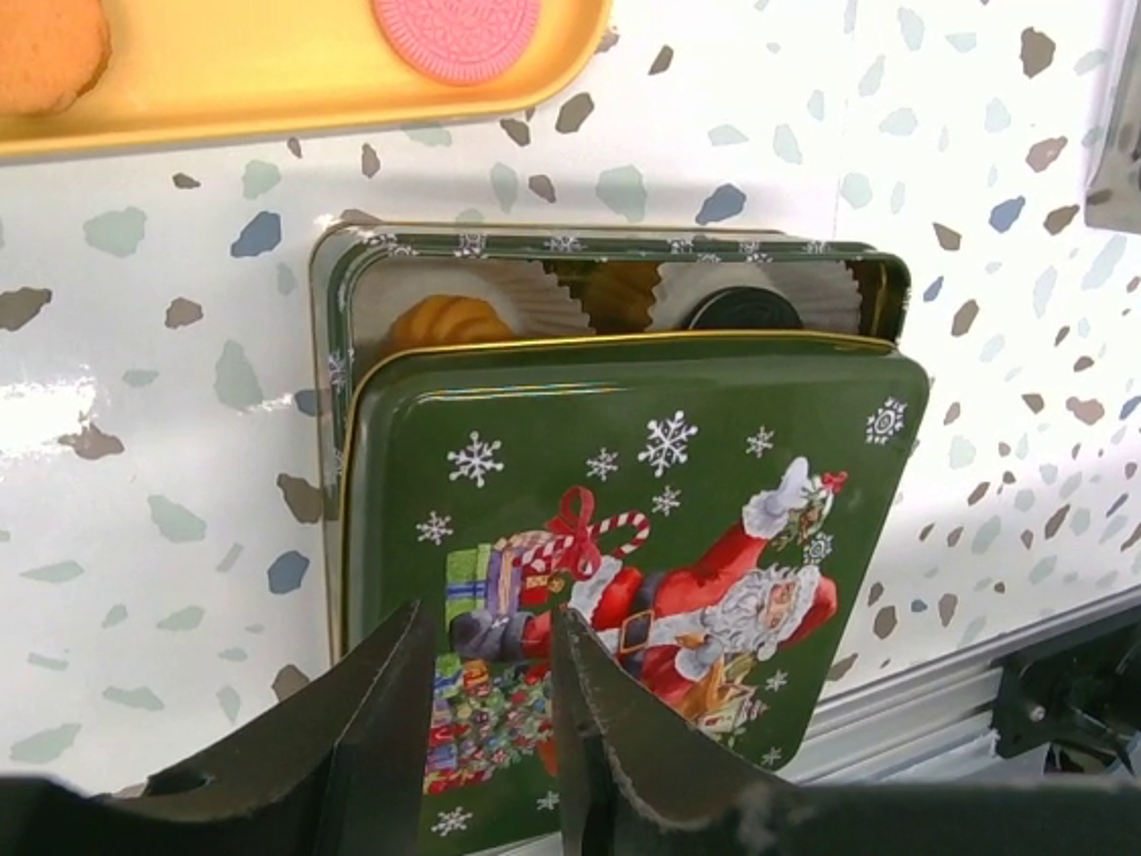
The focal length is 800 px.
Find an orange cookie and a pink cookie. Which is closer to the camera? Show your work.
Orange cookie: at (21, 53), depth: about 16.6 cm
Pink cookie: at (460, 39), depth: about 20.6 cm
Compare the depths: 16.6 < 20.6
Closer: orange cookie
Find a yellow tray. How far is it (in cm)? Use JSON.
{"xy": [210, 66], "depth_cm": 19.3}
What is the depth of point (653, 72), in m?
0.238
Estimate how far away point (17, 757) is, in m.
0.243
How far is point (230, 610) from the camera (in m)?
0.252
